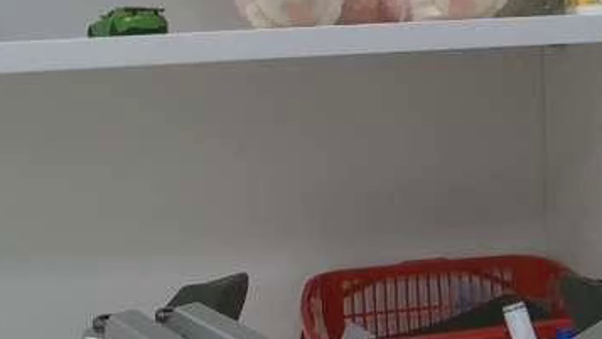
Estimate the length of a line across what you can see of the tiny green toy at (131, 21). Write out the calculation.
True size ≈ 5.2 cm
Edge pixels: (98, 21), (166, 21)
Apparent size = 166 - 98 = 68 px
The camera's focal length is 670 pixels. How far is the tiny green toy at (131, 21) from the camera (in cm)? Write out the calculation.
Distance from the camera = focal length * true size / apparent size = 670 * 5.2 / 68 = 51.2 cm
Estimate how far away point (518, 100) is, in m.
0.680
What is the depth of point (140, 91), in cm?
63.5
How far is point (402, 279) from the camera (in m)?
0.677
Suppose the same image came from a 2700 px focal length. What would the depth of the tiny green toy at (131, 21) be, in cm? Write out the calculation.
Distance from the camera = focal length * true size / apparent size = 2700 * 5.2 / 68 = 206.5 cm
